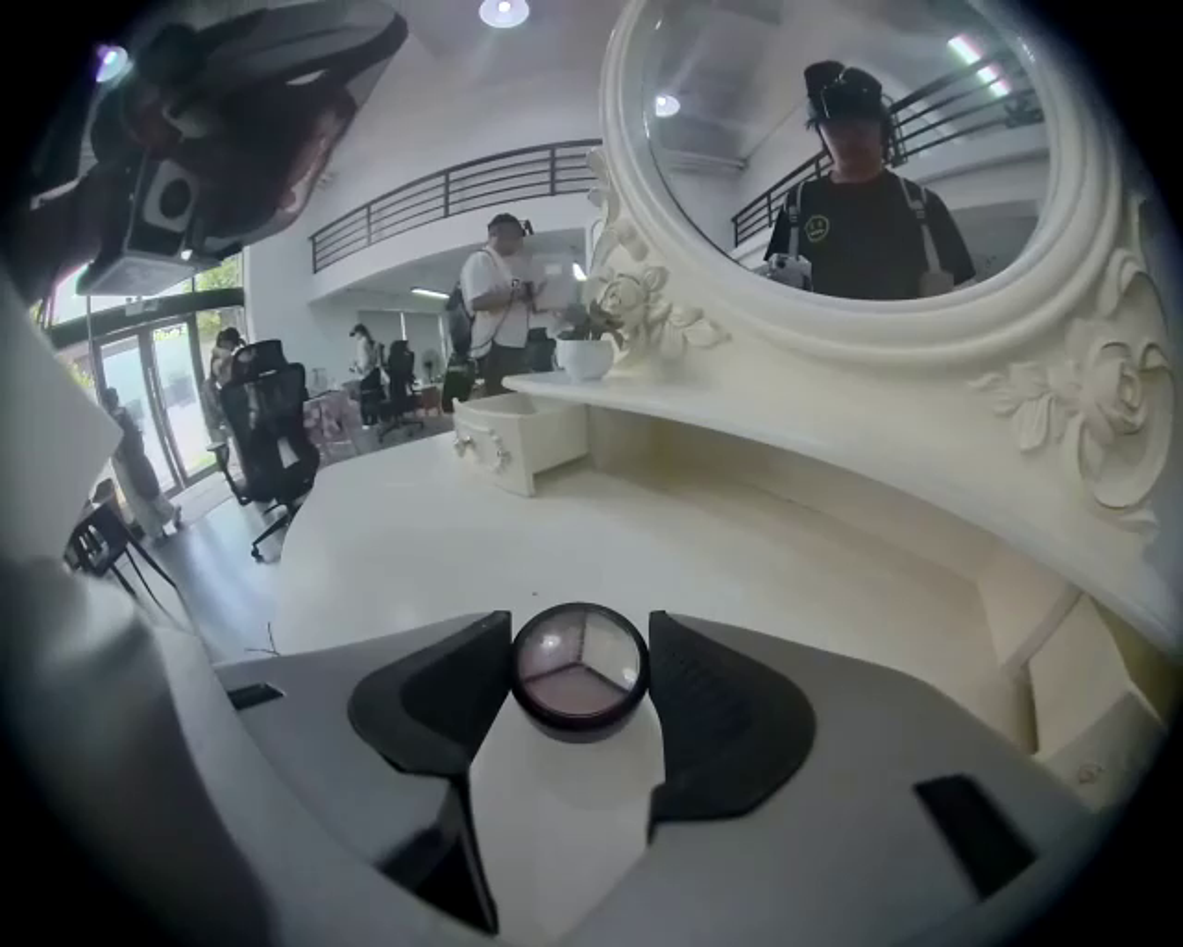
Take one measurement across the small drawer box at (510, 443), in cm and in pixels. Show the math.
Real size ≈ 13.4 cm
Opposite edges: (455, 443), (586, 443)
Size in the image = 586 - 455 = 131 px
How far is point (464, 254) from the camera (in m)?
2.616
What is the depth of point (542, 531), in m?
0.205
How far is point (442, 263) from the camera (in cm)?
273.6
